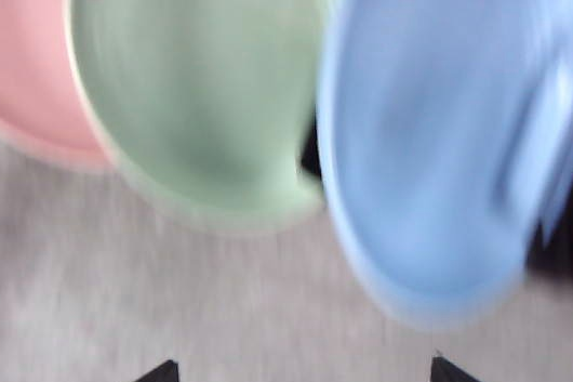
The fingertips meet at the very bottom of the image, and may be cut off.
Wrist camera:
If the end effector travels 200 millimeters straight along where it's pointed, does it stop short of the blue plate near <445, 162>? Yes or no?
no
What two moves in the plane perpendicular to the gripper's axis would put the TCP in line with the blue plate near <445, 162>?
right 71 millimeters, up 28 millimeters
